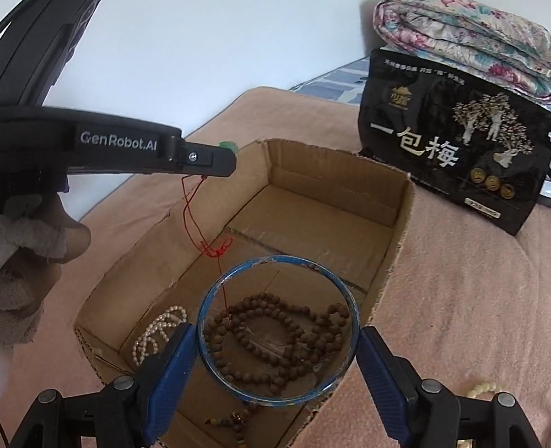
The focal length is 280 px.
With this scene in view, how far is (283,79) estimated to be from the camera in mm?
632

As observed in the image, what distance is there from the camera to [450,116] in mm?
251

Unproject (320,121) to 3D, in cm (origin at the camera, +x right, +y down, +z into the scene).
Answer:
(7.5, -17.4, 45.0)

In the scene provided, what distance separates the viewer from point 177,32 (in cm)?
36.9

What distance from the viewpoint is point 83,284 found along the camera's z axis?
264 millimetres

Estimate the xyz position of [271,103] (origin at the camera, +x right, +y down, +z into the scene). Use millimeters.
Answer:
(-8, -231, 507)

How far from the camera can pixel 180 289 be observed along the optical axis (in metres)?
0.24

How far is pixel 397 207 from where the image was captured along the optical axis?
25.0 centimetres

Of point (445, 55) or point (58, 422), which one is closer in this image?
point (58, 422)

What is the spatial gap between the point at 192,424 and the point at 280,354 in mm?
84

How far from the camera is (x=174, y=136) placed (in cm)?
10.2

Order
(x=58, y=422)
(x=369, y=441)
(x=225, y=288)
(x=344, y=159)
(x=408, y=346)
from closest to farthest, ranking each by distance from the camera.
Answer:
1. (x=58, y=422)
2. (x=369, y=441)
3. (x=408, y=346)
4. (x=225, y=288)
5. (x=344, y=159)

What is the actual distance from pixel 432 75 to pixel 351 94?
1.173ft

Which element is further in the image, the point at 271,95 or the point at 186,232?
the point at 271,95

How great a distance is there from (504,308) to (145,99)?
53.6 centimetres

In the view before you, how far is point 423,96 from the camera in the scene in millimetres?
263

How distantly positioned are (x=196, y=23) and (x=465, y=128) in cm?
44.2

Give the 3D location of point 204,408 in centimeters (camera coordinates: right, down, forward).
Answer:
(-5.0, 12.8, 16.2)

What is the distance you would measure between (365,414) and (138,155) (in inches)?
7.81

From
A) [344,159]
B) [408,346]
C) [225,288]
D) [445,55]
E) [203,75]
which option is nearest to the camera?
[408,346]

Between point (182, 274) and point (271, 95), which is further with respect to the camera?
point (271, 95)

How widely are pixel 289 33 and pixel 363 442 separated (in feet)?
2.46

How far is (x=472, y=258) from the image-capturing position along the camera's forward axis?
0.23 meters
